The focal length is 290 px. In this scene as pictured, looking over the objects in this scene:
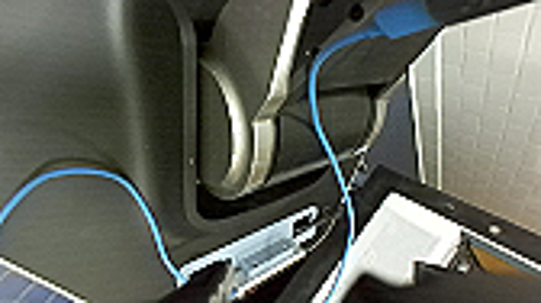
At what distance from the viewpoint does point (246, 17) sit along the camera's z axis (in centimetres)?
17.5

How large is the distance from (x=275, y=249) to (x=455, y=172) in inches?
62.78

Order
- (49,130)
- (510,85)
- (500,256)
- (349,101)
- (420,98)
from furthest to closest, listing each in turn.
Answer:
(420,98)
(510,85)
(500,256)
(349,101)
(49,130)

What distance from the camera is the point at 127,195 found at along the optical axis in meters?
0.244

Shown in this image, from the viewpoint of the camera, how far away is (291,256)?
14.59 inches

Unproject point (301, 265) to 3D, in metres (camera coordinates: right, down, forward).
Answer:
(0.113, 0.347, 0.945)

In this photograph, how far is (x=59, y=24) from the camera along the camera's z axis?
7.33 inches

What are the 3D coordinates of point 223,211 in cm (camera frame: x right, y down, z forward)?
(-4.4, 5.3, 29.9)

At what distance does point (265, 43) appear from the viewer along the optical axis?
0.558 ft

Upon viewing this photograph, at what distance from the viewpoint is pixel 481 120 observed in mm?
1154

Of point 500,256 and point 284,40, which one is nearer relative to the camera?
point 284,40

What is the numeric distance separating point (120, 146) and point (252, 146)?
4.38 inches

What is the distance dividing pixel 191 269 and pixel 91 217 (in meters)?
0.122

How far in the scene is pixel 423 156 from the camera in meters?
1.669

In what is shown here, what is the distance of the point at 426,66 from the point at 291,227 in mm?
1016

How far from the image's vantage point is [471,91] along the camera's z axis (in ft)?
3.493

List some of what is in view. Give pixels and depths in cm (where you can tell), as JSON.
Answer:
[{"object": "blue cable", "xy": [317, 120]}, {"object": "tile wall", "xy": [487, 104], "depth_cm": 106.7}]

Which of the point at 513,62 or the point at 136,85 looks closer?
the point at 136,85
